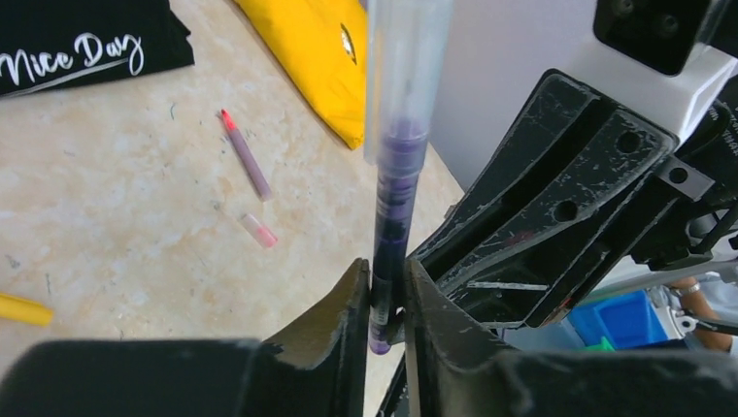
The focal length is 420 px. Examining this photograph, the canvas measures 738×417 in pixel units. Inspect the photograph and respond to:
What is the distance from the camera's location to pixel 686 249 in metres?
0.255

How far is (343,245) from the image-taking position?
50.0cm

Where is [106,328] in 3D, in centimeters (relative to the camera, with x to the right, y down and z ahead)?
(-18.3, 8.4, 29.6)

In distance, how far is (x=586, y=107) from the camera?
0.526 feet

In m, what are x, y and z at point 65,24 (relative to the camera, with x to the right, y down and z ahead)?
(-0.235, -0.143, 0.333)

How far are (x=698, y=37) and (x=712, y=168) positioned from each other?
89 millimetres

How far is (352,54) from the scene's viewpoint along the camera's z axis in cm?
65.0

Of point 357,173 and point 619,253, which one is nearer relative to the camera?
point 619,253

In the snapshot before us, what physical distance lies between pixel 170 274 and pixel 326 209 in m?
0.203

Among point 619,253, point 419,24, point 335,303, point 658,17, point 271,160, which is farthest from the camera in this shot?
point 271,160

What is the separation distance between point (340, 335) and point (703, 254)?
29.3 centimetres

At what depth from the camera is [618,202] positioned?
15.8 centimetres

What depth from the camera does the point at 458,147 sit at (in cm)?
82.0

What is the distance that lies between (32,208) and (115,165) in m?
0.068

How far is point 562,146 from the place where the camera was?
16.4 centimetres

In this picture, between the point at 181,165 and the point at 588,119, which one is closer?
the point at 588,119

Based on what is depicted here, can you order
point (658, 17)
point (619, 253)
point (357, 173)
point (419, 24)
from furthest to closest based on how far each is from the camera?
point (357, 173), point (619, 253), point (658, 17), point (419, 24)

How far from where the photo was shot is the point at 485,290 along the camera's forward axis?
0.175 meters

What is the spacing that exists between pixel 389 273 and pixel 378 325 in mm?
30

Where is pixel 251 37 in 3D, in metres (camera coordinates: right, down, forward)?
(-0.147, -0.215, 0.533)

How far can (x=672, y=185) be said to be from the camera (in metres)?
0.153

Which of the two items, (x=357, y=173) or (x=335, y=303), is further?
(x=357, y=173)

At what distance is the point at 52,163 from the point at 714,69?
0.396 m
